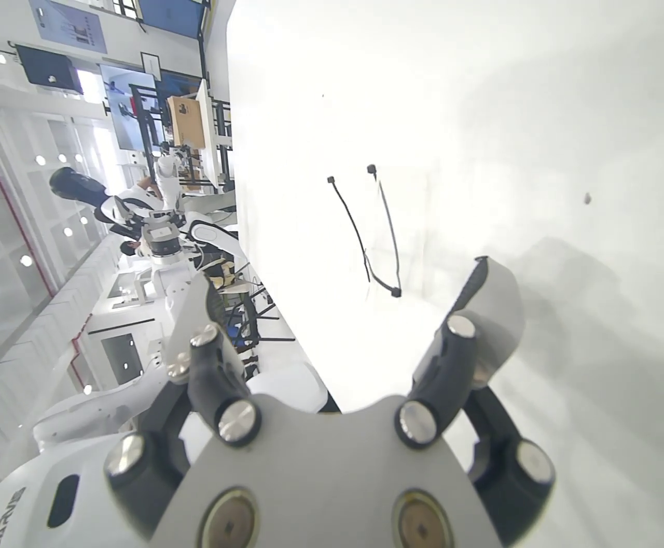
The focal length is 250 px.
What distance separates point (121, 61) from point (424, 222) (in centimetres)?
589.3

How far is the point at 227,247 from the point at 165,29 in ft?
14.214

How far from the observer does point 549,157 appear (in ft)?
0.343

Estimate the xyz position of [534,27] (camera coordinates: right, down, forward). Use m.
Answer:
(0.087, -0.102, 0.102)

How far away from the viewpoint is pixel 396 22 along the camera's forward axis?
15.9cm

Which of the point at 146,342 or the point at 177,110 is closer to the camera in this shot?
the point at 177,110

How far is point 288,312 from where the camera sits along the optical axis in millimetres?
443

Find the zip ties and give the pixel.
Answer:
(392, 229)

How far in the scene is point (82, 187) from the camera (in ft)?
4.738

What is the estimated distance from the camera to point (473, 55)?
123 mm

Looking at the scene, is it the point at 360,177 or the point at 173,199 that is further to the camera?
the point at 173,199

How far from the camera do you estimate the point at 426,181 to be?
6.20 inches

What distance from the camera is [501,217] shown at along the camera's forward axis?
4.87 inches

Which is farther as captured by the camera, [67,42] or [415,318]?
[67,42]

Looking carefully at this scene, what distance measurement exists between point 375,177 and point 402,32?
92 mm

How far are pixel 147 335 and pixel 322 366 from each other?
6263 mm

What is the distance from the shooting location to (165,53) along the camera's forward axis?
383.7 centimetres

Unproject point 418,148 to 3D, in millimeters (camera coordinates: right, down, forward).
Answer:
(57, -77, 159)
